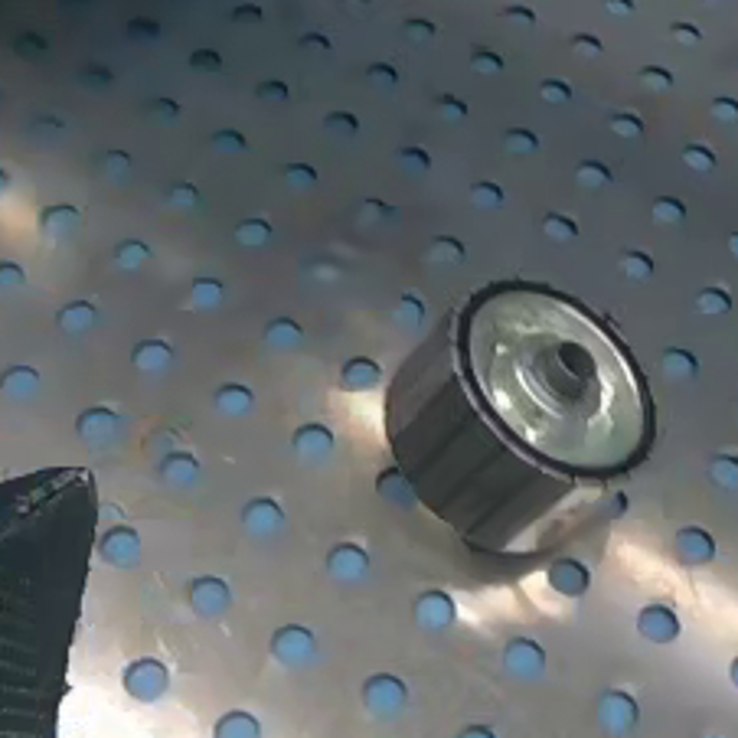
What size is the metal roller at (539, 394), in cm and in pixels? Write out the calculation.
Physical size ~ 4.2 cm
Endpoints: (428, 506), (608, 326)
Size in the image = sqrt((608 - 428)**2 + (506 - 326)**2) = 255 px
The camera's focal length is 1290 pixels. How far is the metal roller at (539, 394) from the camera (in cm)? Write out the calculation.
Depth = focal length * physical size / size in the image = 1290 * 4.2 / 255 = 21.2 cm
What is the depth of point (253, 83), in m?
0.259
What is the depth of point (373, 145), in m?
0.253
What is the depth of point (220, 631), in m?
0.198
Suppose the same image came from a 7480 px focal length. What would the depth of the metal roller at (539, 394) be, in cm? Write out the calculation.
Depth = focal length * physical size / size in the image = 7480 * 4.2 / 255 = 123.2 cm
